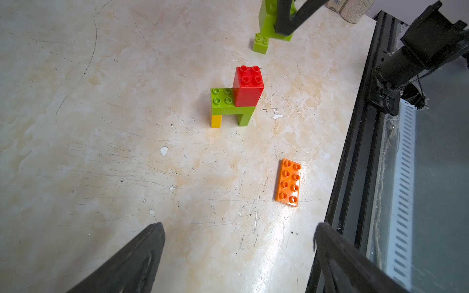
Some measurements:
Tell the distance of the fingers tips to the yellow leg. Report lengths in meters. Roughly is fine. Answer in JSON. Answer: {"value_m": 0.18}
